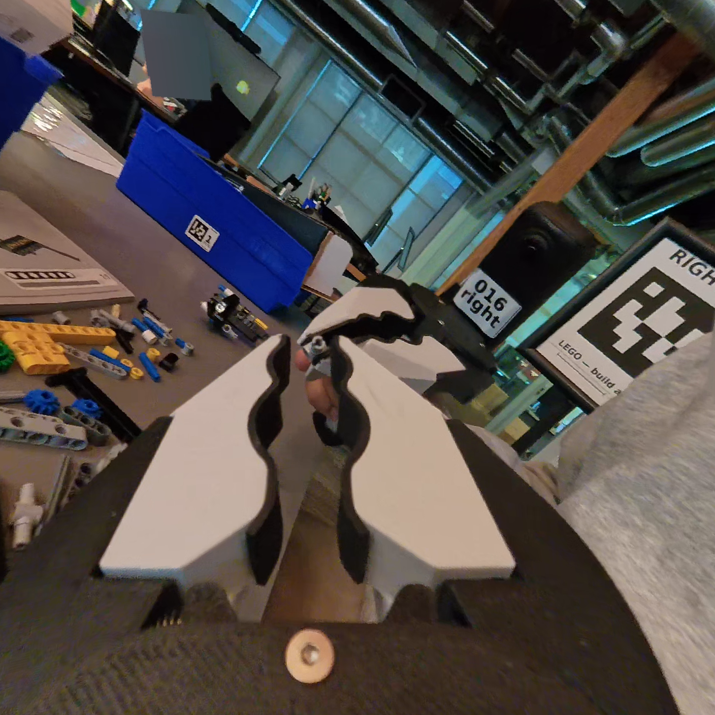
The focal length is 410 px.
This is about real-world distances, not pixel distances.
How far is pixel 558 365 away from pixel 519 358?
4.385 meters

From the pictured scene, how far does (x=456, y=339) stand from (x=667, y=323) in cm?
65.4

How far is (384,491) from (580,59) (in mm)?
4378

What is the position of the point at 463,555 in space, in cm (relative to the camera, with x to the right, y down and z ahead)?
(1.7, 3.2, 6.6)

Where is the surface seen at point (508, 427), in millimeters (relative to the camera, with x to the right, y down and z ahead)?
(1434, 709, 4084)

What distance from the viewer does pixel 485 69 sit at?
4078 millimetres

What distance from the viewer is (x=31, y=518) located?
128 mm

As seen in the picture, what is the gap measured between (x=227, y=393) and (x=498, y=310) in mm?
215

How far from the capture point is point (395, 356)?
18.2cm

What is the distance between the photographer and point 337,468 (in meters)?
0.348

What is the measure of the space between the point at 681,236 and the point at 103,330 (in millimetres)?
857

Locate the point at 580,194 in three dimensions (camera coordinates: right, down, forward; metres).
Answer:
(1.966, -1.427, 3.979)

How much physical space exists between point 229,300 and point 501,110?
5.185 meters

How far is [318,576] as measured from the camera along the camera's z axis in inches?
8.77

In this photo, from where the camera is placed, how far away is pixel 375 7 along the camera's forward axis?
456.8 centimetres

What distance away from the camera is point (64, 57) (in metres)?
2.002

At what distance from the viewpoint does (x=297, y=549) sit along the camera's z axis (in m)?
0.229

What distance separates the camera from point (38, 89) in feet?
0.883
